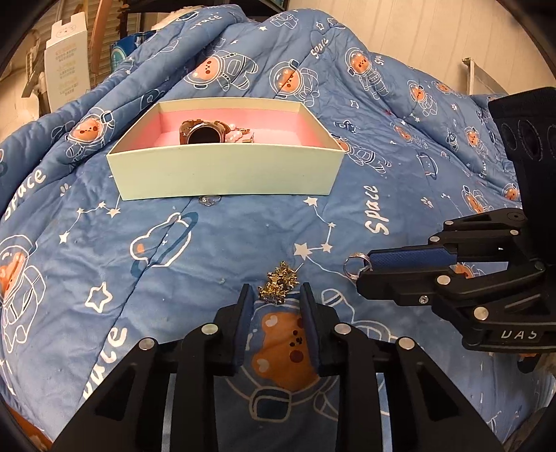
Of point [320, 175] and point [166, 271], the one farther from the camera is point [320, 175].
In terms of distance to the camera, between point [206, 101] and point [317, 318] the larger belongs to point [206, 101].
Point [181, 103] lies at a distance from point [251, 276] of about 10 inches.
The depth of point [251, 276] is 5 inches.
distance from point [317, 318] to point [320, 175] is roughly 5 inches
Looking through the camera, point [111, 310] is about 4 inches away.
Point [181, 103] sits 9 inches from the camera.
